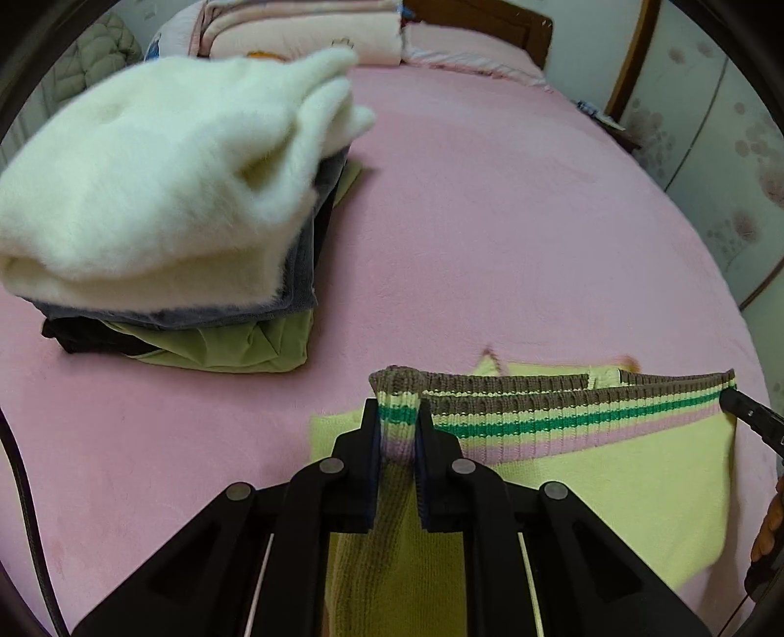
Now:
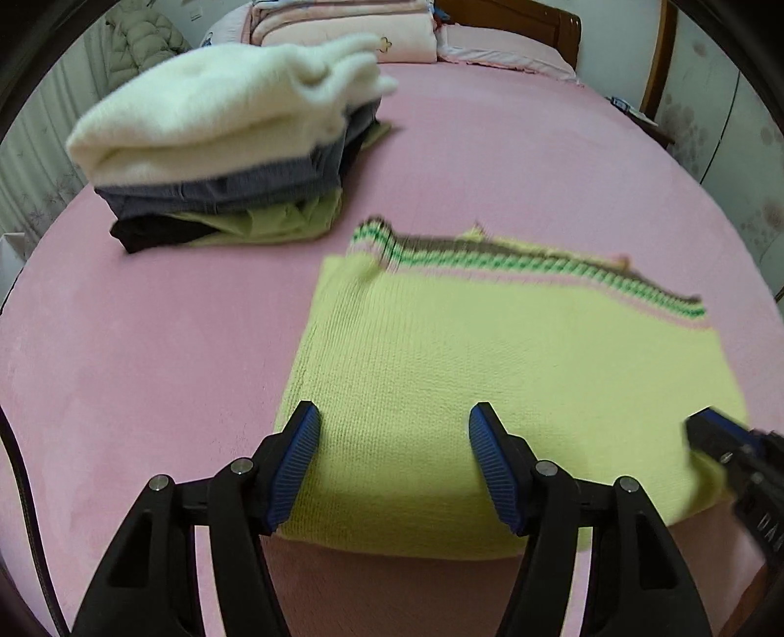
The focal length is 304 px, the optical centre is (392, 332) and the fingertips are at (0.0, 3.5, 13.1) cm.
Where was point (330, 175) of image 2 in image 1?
[303, 293]
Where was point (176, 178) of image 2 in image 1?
[96, 306]
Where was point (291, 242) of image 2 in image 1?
[259, 375]
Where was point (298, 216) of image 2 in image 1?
[265, 344]
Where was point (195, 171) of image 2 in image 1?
[117, 304]
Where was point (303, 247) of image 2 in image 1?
[275, 384]
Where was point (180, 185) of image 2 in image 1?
[105, 310]
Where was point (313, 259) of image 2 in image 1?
[294, 408]
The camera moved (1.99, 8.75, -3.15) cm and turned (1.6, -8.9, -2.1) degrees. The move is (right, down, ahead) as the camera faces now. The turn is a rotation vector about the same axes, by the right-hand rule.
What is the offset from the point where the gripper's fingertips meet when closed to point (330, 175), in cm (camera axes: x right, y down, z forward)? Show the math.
Match in image 1: (303, 293)
Lens distortion: too large to triangulate
Depth ~ 18.3 cm
Right of the camera ~ -4.2 cm
Down from the camera ~ -10.7 cm
Offset = (right, down, depth) - fingertips = (-4.2, -10.7, 18.3) - (0.0, 3.5, 13.1) = (-4.2, -14.2, 5.2) cm
Would the fingertips close on that exact spot? no
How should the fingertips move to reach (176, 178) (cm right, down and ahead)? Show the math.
Match in image 1: (96, 306)
Lens distortion: too large to triangulate
Depth ~ 14.2 cm
Right of the camera ~ -14.2 cm
Down from the camera ~ -10.1 cm
Offset = (right, down, depth) - fingertips = (-14.2, -10.1, 14.2) - (0.0, 3.5, 13.1) = (-14.2, -13.6, 1.1) cm
Would the fingertips close on that exact spot? no
